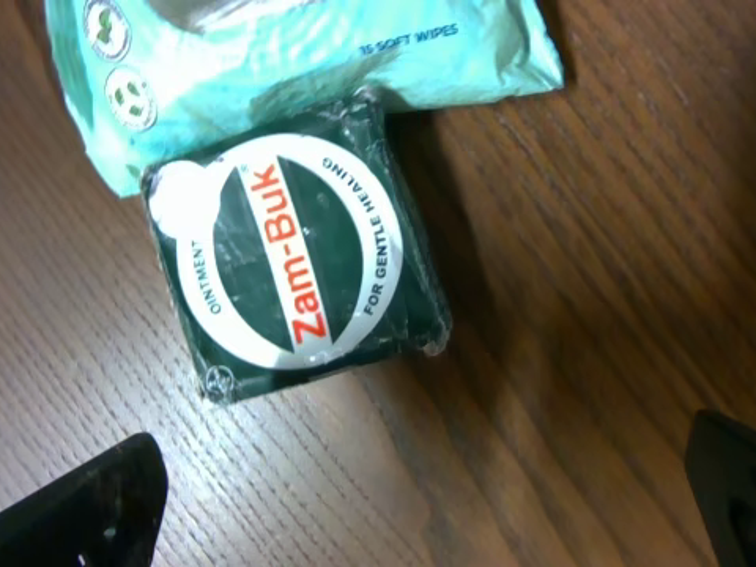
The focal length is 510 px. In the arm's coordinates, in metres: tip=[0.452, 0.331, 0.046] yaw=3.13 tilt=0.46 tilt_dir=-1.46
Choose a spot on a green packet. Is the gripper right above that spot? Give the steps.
Green packet: pixel (285, 221)
Where the gripper would land: (423, 410)
Gap right in the picture ≈ -0.032 m
Gap up in the picture ≈ 0.050 m
Picture right, in the arm's axes = (cos(yaw), sin(yaw)) = (cos(3.13), sin(3.13)) = (-1.000, 0.012)
Picture up, in the arm's axes = (-sin(yaw), cos(yaw)) = (-0.012, -1.000)
Move = gap right · picture right + gap up · picture up = -0.032 · (-1.000, 0.012) + 0.050 · (-0.012, -1.000) = (0.031, -0.050) m
Target = tip + move = (0.452, 0.331) + (0.031, -0.050) = (0.483, 0.281) m
Length of the move = √(0.031² + (-0.050)²) = 0.059 m
Lined up (within 0.02 m)? 0.059 ≥ 0.02, so no
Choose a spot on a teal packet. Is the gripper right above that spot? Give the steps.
Teal packet: pixel (185, 71)
Where the gripper would land: (423, 410)
Gap right in the picture ≈ -0.051 m
Gap up in the picture ≈ 0.081 m
Picture right, in the arm's axes = (cos(yaw), sin(yaw)) = (cos(3.13), sin(3.13)) = (-1.000, 0.012)
Picture up, in the arm's axes = (-sin(yaw), cos(yaw)) = (-0.012, -1.000)
Move = gap right · picture right + gap up · picture up = -0.051 · (-1.000, 0.012) + 0.081 · (-0.012, -1.000) = (0.050, -0.082) m
Target = tip + move = (0.452, 0.331) + (0.050, -0.082) = (0.502, 0.249) m
Length of the move = √(0.050² + (-0.082)²) = 0.096 m
Lined up (within 0.02 m)? 0.096 ≥ 0.02, so no
